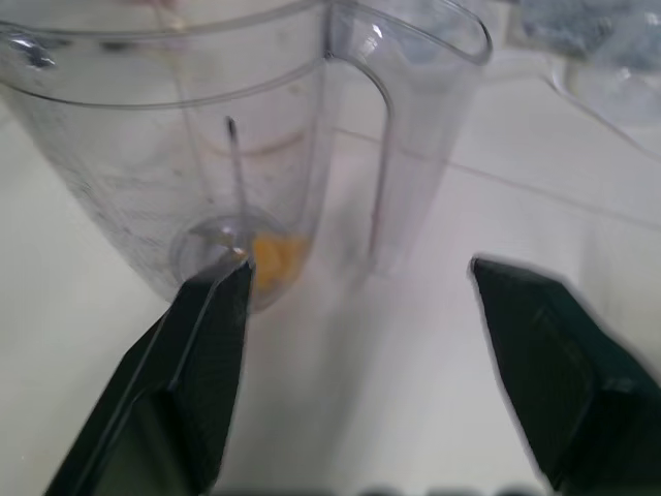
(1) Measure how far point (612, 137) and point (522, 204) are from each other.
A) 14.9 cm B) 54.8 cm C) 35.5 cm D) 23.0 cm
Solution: A
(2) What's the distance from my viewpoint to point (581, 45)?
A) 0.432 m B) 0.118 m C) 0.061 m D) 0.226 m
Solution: A
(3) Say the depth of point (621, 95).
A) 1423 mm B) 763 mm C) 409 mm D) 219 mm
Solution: C
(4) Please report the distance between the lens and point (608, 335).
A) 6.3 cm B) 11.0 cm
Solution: A
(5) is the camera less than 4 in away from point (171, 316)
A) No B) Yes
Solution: B
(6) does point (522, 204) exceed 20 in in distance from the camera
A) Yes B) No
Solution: B
